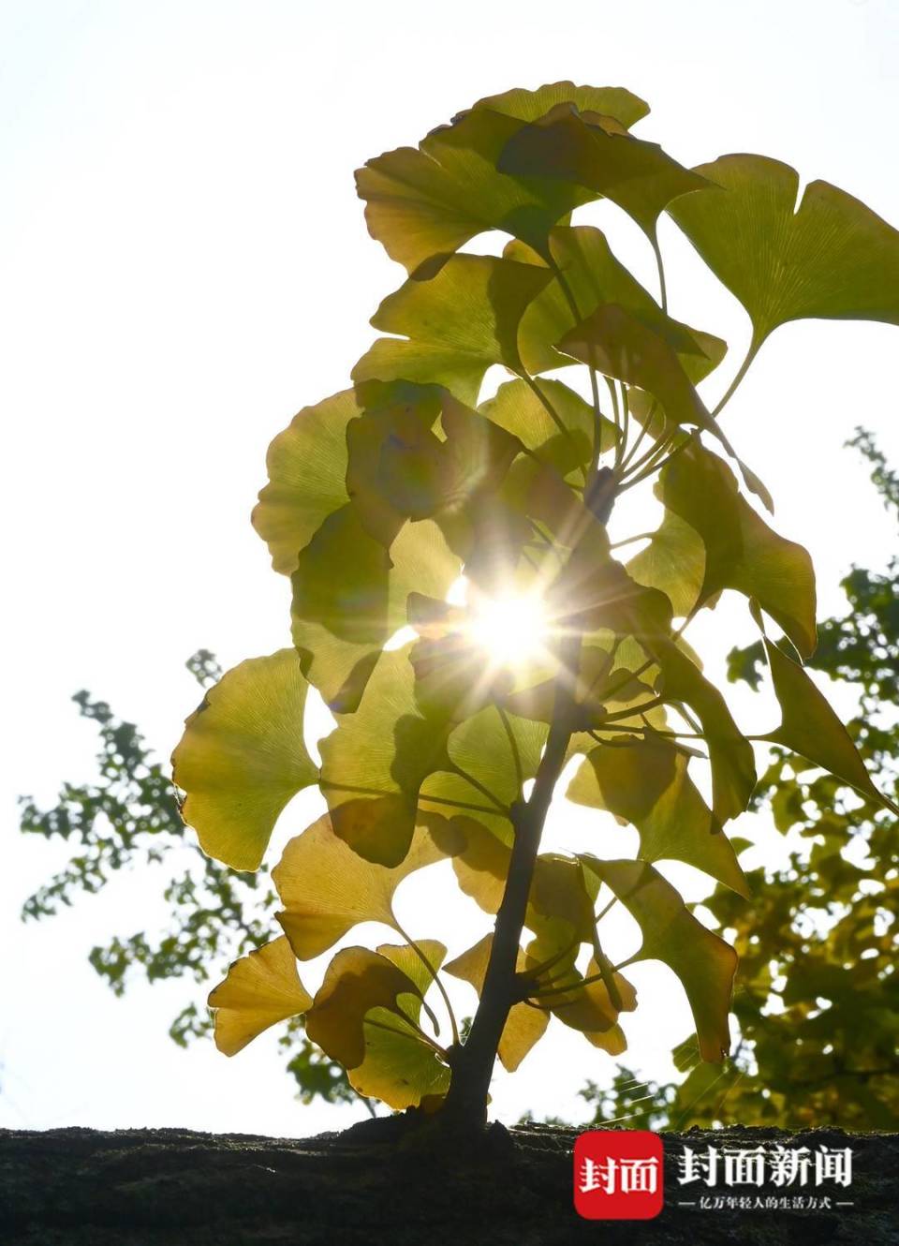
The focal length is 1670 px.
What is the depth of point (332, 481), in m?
0.436
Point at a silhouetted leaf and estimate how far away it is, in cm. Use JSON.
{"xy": [244, 756], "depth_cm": 43.3}
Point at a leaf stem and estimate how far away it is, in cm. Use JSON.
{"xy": [433, 977], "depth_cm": 42.8}
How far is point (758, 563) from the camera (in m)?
0.398
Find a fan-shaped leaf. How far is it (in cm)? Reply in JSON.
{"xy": [741, 543], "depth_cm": 39.0}
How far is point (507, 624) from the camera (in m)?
0.392
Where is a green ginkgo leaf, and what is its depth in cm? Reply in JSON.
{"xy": [458, 193], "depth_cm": 41.3}
